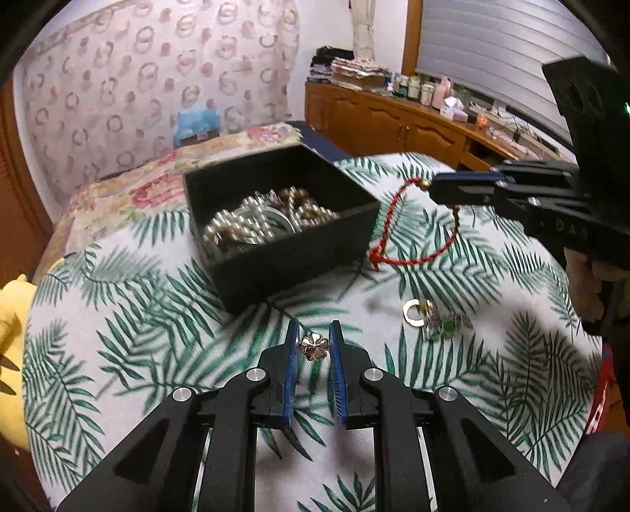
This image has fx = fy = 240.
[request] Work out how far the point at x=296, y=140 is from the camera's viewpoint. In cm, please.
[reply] 113.2 cm
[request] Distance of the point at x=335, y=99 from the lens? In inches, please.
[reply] 59.9 in
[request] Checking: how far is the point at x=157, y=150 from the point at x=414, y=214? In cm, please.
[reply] 198.2 cm
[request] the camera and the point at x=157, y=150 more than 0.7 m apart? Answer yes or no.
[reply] yes
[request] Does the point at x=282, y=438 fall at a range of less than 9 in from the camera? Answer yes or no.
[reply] yes
